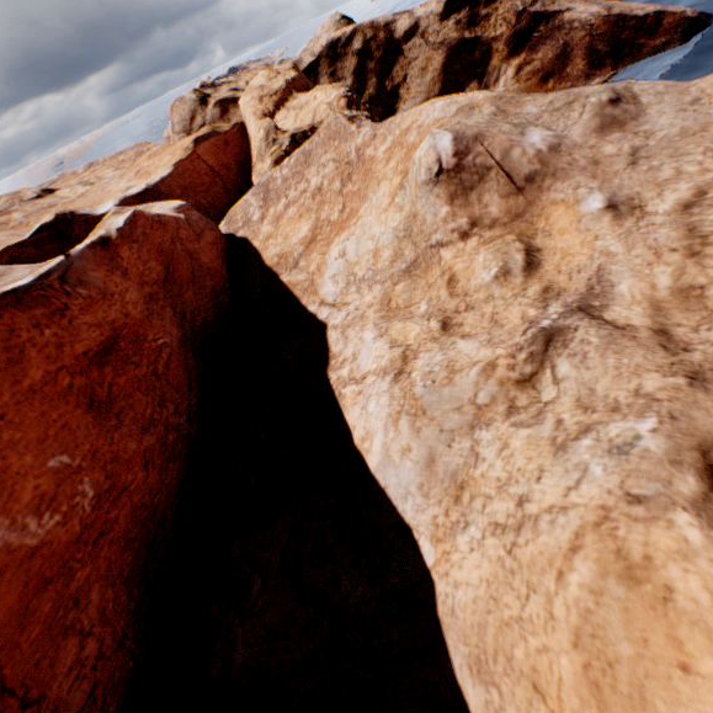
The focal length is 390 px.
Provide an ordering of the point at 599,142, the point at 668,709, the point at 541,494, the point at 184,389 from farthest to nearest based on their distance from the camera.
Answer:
1. the point at 184,389
2. the point at 599,142
3. the point at 541,494
4. the point at 668,709

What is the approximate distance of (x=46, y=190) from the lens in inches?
1426

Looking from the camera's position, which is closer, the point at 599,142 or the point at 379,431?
the point at 379,431

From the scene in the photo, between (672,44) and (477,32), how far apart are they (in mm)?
16190

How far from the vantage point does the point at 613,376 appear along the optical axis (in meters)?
8.20

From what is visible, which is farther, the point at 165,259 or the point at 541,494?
the point at 165,259

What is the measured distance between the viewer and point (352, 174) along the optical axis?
1800 centimetres

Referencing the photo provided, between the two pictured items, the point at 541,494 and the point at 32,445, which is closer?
the point at 541,494

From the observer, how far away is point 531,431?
8.56 metres

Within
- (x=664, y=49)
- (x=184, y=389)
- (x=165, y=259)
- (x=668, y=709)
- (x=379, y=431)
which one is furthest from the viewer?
(x=664, y=49)

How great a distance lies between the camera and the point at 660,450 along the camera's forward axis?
21.9ft

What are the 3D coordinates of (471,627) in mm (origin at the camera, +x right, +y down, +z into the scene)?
(2199, 5153, 7486)

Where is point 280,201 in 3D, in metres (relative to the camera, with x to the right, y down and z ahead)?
(-3.94, -8.13, 20.69)

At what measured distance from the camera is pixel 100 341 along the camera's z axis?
1061cm

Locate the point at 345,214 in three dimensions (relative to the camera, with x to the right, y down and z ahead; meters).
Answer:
(-0.45, -6.39, 17.71)

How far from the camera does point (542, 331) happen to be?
375 inches

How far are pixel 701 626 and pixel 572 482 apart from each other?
2.48 metres

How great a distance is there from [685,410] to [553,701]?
5.47 metres

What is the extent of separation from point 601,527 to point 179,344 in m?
14.1

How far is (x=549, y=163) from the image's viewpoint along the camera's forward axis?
38.7ft

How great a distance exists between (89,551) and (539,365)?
11.1 m

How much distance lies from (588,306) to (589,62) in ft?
121

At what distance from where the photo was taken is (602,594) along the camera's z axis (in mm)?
6193
